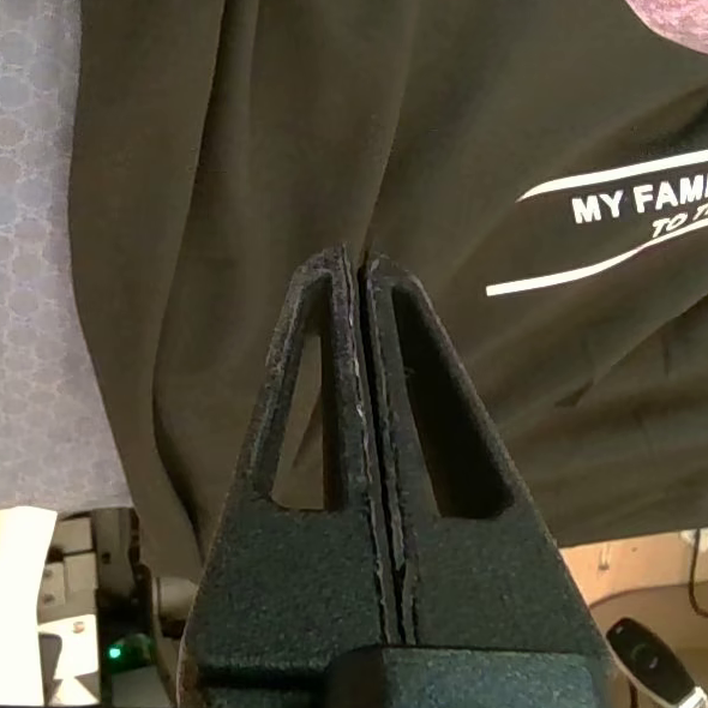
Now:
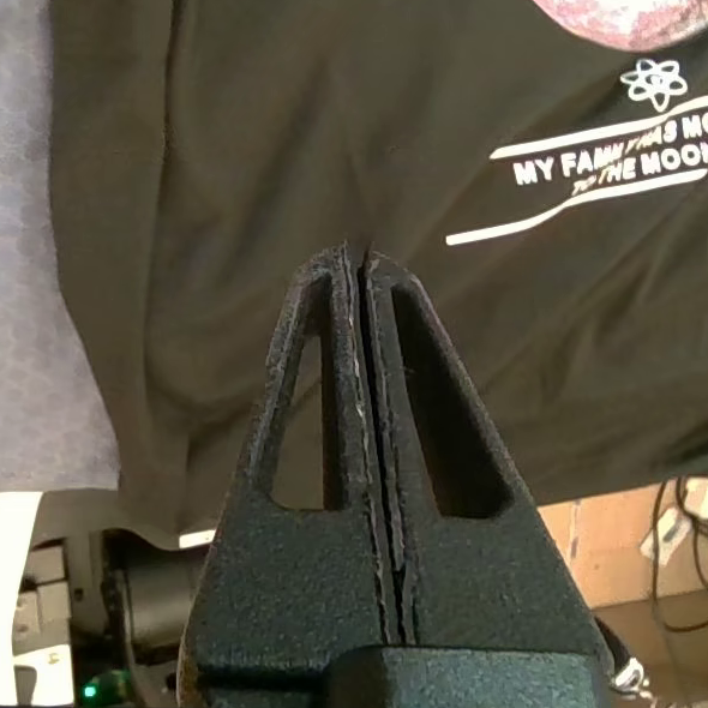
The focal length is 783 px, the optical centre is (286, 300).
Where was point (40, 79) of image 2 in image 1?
[74, 51]
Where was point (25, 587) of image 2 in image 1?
[52, 558]
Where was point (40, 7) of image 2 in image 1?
out of view
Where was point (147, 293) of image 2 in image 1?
[197, 313]
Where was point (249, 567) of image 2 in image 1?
on the gripper
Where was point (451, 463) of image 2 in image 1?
on the gripper
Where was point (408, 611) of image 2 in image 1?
on the gripper
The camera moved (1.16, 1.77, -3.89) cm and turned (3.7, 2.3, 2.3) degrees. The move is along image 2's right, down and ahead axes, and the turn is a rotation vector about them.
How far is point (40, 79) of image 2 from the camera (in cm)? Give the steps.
In image 1: (74, 51)
Lens distortion: small
Corrected for the turn = (74, 51) rotated by (-3.7, -2.3, -2.3) degrees = (35, 112)
Shift in y = 112 - 79 = 33 px
Pixels from centre = 112 - 300 = -188 px
Depth = (focal length × move down - pixels from centre × move ahead) / shift = (783 × 1.77 - (-188) × (-3.89)) / 33 = (1385.91 - 731.32) / 33 = 654.59 / 33 = 19.8 cm
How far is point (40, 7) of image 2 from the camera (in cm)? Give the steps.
In image 1: out of view, so can't triangulate
Depth ≈ 19.3 cm
